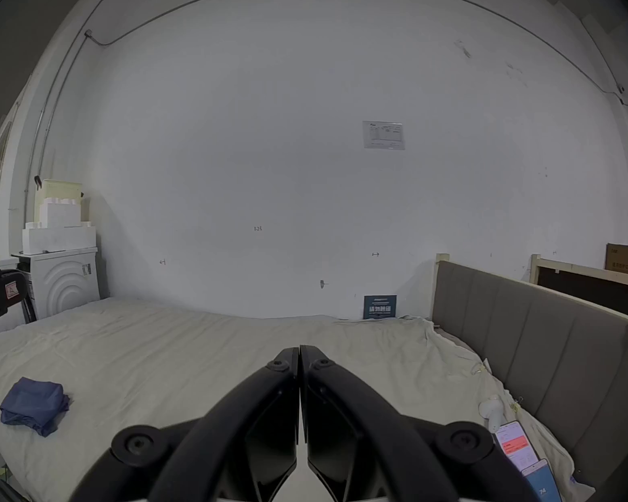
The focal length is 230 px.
Q1. Quick one: depth of the point at (x=152, y=365)?
A1. 56.4 centimeters

Q2. Looking at this photo, would you say the point at (x=453, y=394) is nearer to the camera than the point at (x=150, y=304)? True or false?
A2. true

Q3. Camera distance of the point at (x=437, y=69)?
A3. 101.0 centimeters

Q4. What is the depth value of the point at (x=124, y=114)?
A4. 113.8 centimeters

Q5. Depth of the point at (x=402, y=187) from the viewer?
A5. 110.3 centimeters

Q6. what is distance of the point at (x=170, y=184) to the camera
A6. 116.3 centimeters

